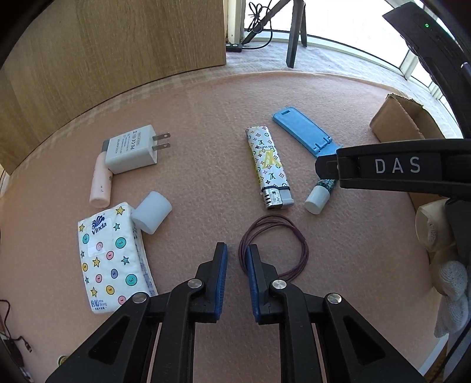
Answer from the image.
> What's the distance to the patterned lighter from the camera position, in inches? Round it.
Roughly 5 inches from the viewpoint.
